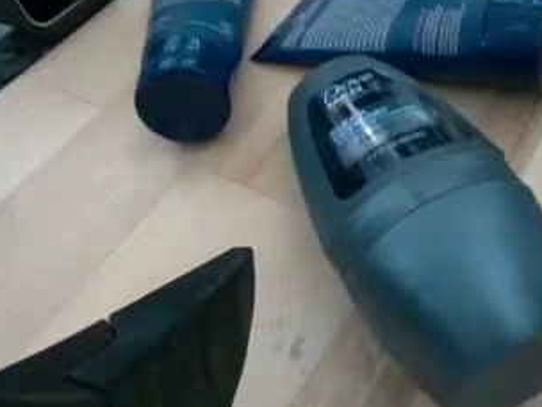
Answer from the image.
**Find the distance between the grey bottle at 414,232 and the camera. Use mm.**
108 millimetres.

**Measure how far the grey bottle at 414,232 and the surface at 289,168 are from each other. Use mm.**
76 millimetres.

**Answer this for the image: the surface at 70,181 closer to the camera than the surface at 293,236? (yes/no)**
No.

